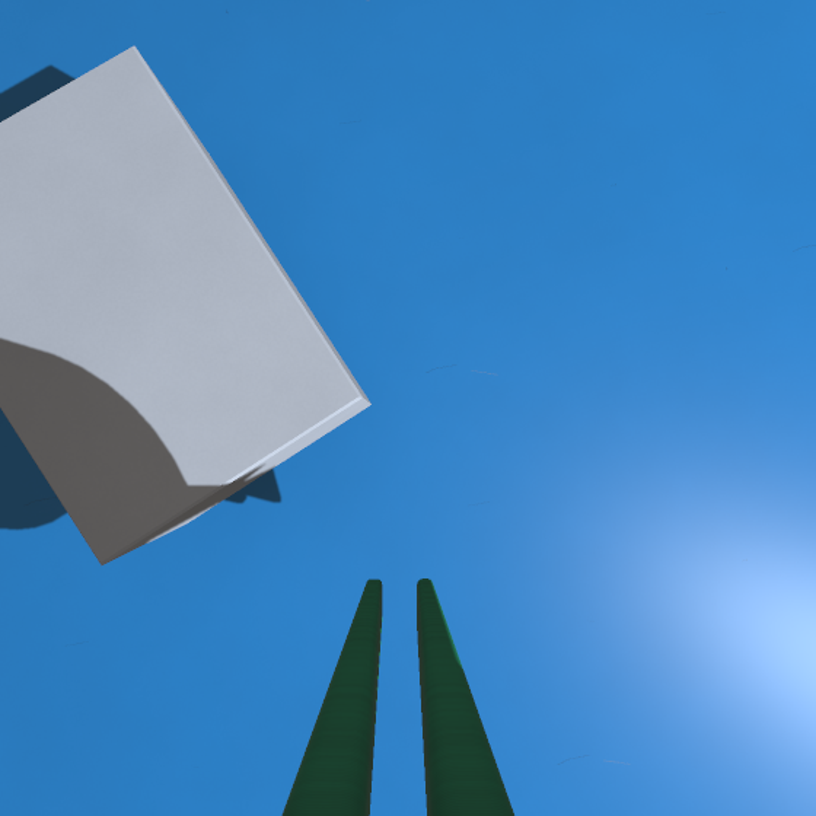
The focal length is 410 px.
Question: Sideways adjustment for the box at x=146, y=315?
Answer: Maybe 6.8 cm left.

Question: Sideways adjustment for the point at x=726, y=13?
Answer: Maybe 13.6 cm right.

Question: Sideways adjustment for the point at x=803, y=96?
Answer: Maybe 16.8 cm right.

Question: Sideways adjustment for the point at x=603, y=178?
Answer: Maybe 8.3 cm right.

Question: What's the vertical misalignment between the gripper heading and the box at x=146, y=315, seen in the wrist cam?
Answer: Around 7.7 cm up, I think.

